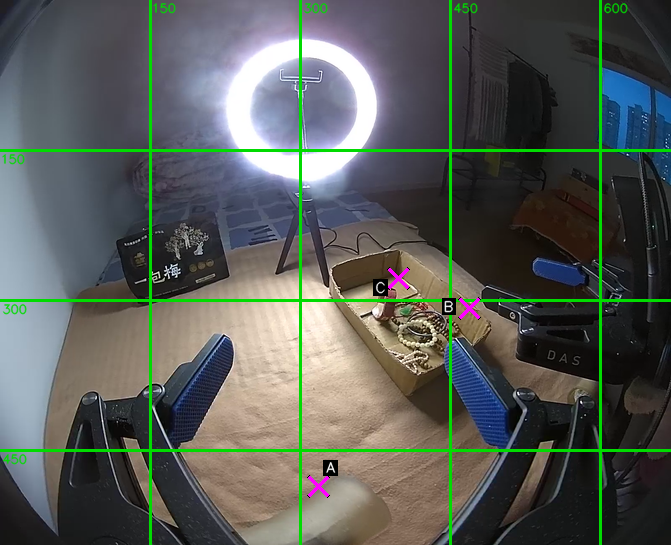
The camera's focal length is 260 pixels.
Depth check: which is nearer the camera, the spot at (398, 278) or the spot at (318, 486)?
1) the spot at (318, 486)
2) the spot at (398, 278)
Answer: 1
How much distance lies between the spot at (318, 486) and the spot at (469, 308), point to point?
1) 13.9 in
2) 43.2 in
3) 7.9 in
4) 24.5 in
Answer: 1
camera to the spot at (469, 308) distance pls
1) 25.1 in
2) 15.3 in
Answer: 2
